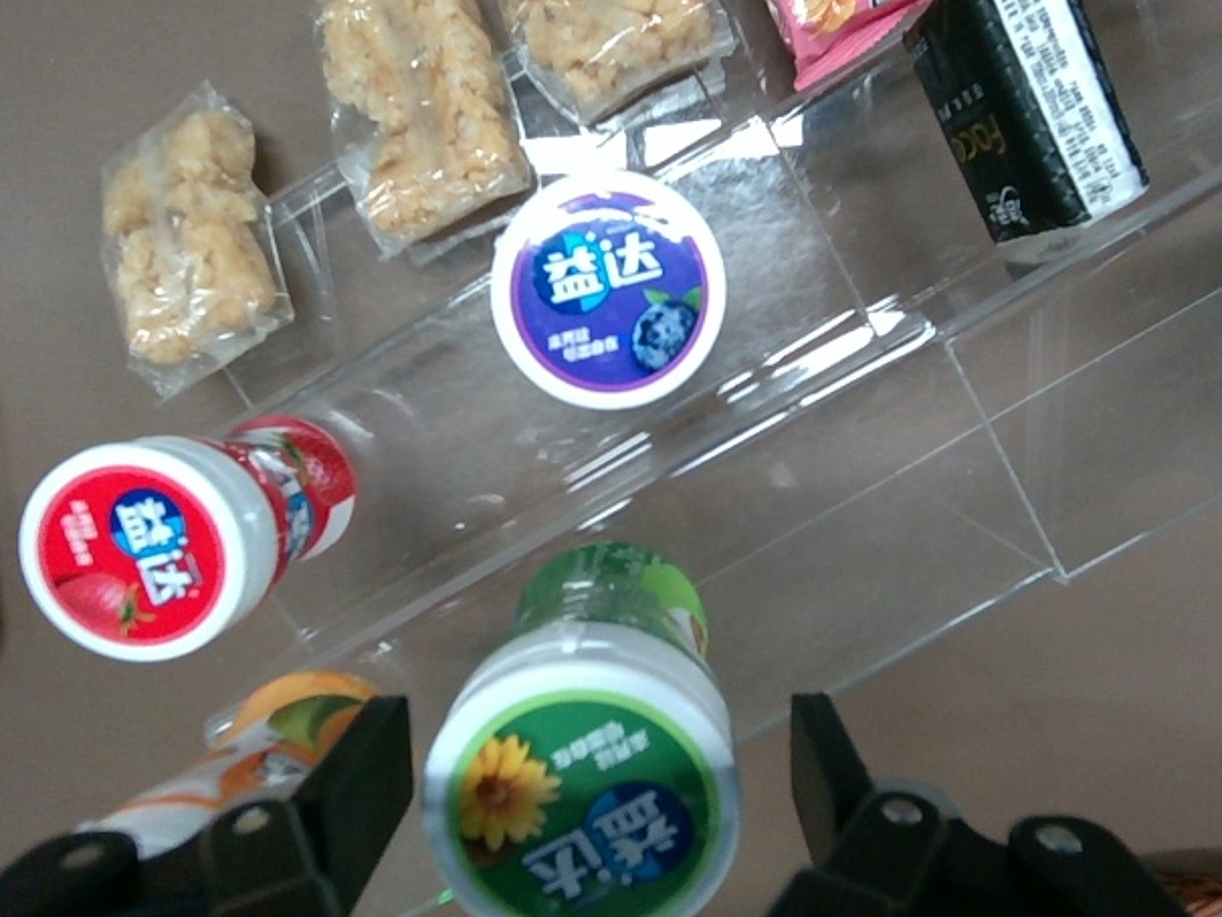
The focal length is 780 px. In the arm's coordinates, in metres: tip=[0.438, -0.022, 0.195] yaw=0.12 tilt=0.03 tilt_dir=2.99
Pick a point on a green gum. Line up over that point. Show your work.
Green gum: at (582, 798)
Where the gripper would land: (606, 712)
Offset right in the picture ≈ -0.001 m
Offset up in the picture ≈ -0.002 m
Picture right, in the arm's axes = (cos(yaw), sin(yaw)) = (cos(0.12), sin(0.12)) = (0.993, 0.120)
Picture up, in the arm's axes = (-sin(yaw), cos(yaw)) = (-0.120, 0.993)
Move = offset right × picture right + offset up × picture up = -0.001 × (0.993, 0.120) + (-0.002) × (-0.120, 0.993) = (-0.001, -0.002) m
New position = tip + move = (0.438, -0.022) + (-0.001, -0.002) = (0.437, -0.024) m
Distance to move = √((-0.001)² + (-0.002)²) = 0.002 m
Already lined up (within 0.02 m)? 0.002 < 0.02, so yes
